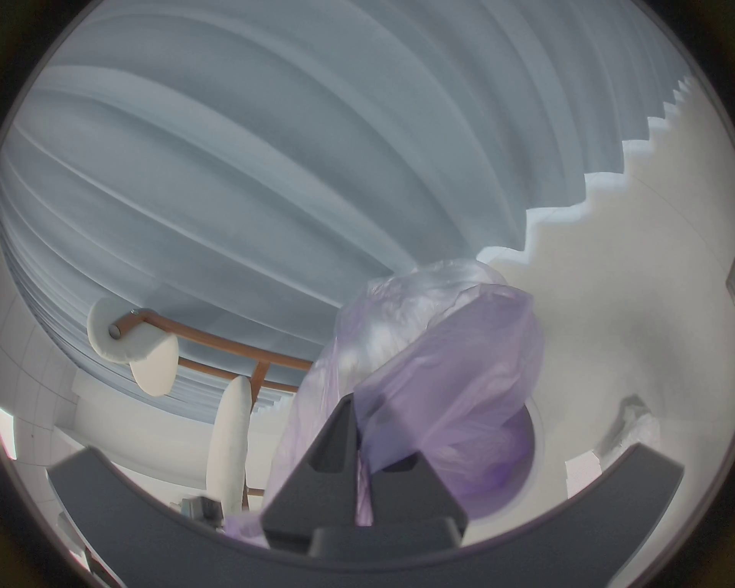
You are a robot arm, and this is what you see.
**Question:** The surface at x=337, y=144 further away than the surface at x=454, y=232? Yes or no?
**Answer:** no

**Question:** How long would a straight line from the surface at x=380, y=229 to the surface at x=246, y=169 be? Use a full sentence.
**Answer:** Between the surface at x=380, y=229 and the surface at x=246, y=169, the distance is 10.8 inches.

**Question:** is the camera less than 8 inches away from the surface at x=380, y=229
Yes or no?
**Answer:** no

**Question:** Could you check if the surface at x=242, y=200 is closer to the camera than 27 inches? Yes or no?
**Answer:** yes

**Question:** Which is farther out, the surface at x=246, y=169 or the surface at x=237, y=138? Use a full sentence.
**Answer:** When the surface at x=246, y=169 and the surface at x=237, y=138 are compared by camera distance, the farther is the surface at x=246, y=169.

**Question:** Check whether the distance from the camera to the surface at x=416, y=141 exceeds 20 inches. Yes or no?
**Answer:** no

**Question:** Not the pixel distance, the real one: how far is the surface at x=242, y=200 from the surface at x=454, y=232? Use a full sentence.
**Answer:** Measured point to point, the surface at x=242, y=200 and the surface at x=454, y=232 are 17.5 inches apart.

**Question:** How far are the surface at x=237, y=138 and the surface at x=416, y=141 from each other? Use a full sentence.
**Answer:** As the crow flies, the surface at x=237, y=138 to the surface at x=416, y=141 is 10.6 inches.

